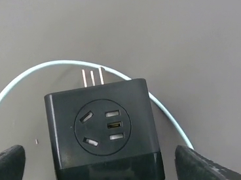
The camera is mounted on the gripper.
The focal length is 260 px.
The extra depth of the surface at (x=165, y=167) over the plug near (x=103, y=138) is 5.6 centimeters.
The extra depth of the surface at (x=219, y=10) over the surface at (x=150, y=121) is 8.9 centimeters.
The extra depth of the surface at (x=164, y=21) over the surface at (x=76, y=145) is 8.9 centimeters.
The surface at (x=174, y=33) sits 22.0 centimeters from the camera.
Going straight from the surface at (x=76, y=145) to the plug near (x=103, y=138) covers 1.5 centimeters.
